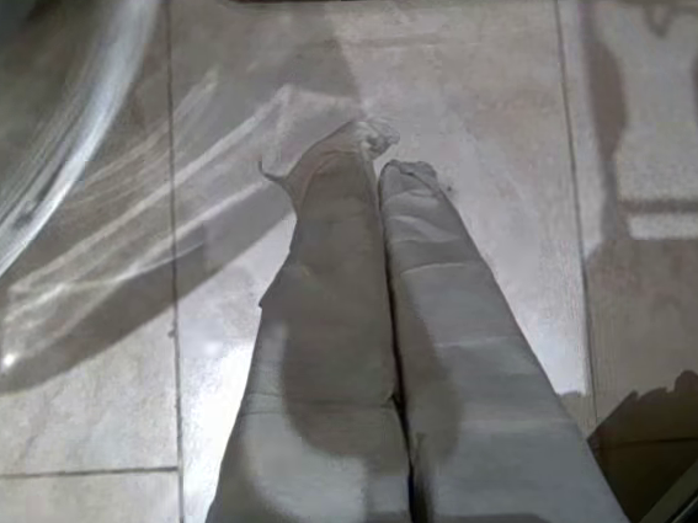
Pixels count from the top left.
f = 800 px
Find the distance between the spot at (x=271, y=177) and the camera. approximately 624 mm
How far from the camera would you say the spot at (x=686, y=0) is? approximately 662 mm
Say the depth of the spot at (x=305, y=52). approximately 637 mm
